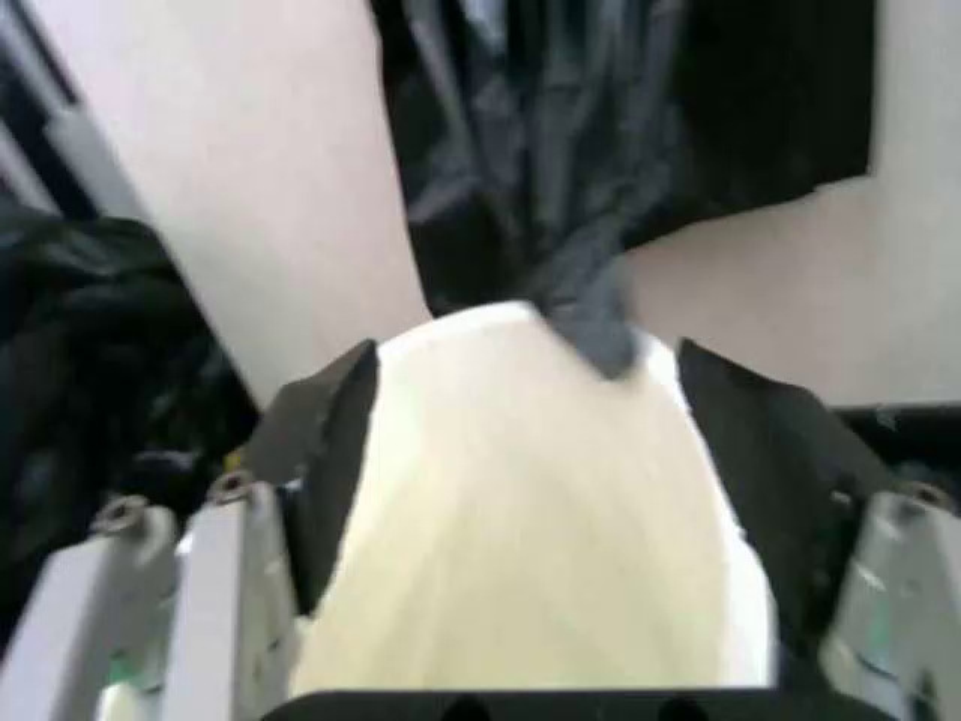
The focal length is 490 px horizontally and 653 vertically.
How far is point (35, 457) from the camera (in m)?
0.55
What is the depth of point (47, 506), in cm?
56.0
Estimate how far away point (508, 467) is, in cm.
30.2
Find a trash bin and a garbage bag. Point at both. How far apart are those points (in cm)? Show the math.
Trash bin: at (542, 539), depth ≈ 30.8 cm
Garbage bag: at (565, 131), depth ≈ 35.1 cm
Offset across the image ≈ 21.0 cm
Depth offset = 35.1 − 30.8 = 4.3 cm
Straight-line distance = √(offset across the image² + depth offset²) = √(21.0² + 4.3²) = 21.4 cm
